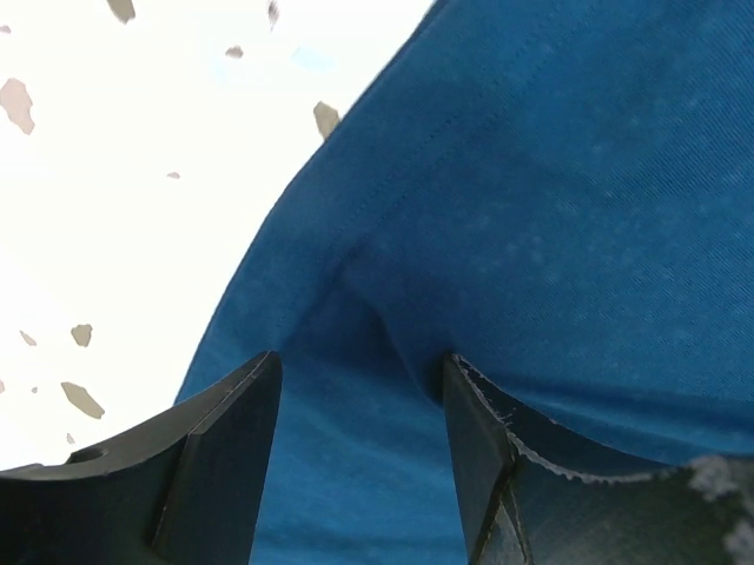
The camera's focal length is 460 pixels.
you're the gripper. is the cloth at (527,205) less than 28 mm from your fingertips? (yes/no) no
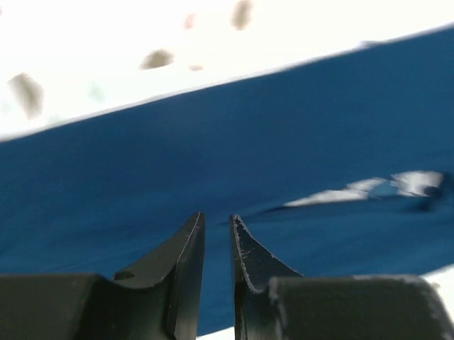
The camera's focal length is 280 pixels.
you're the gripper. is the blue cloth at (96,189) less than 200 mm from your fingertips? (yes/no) yes
